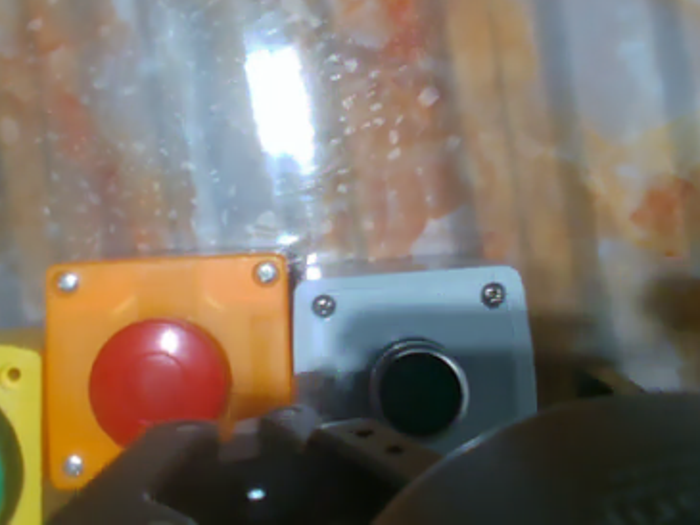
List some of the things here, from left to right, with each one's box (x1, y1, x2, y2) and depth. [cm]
- orange box with red button: [44, 253, 293, 489]; 25.9 cm
- gray box with black button: [292, 266, 537, 452]; 25.9 cm

